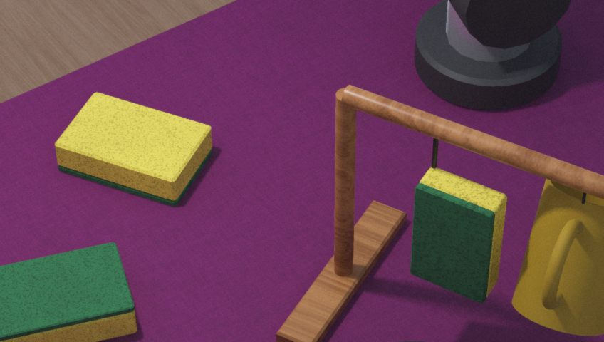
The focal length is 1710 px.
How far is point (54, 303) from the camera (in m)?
1.273
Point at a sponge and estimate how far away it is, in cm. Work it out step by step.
Position in the image: (457, 234)
Edge pixels: (412, 230), (501, 240)
Span in the image = sqrt((501 - 412)^2 + (240 - 230)^2) = 90 px
Real span ≈ 6.4 cm
Depth = focal length * real span / span in the image = 1710 * 6.4 / 90 = 121.6 cm
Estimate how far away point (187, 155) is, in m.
1.386
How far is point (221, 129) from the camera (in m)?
1.454
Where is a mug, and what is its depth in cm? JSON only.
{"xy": [564, 263], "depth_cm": 112.6}
